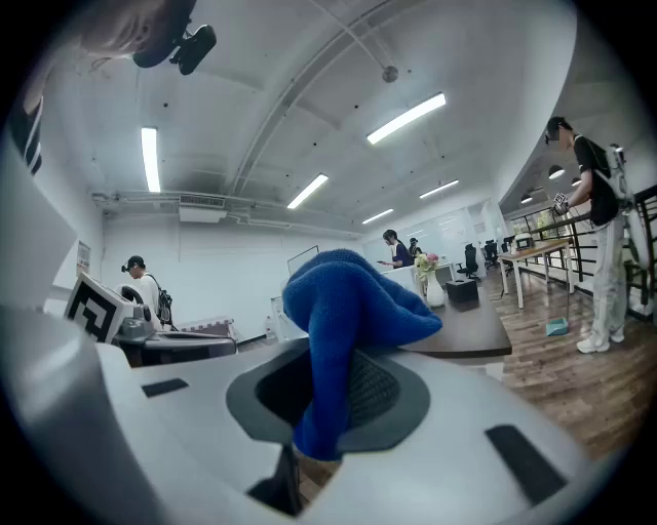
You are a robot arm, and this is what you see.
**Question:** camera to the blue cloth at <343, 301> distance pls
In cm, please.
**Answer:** 8.1

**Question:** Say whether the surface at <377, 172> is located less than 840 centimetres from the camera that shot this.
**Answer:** Yes

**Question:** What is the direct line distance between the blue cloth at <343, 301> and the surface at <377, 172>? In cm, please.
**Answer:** 504.7

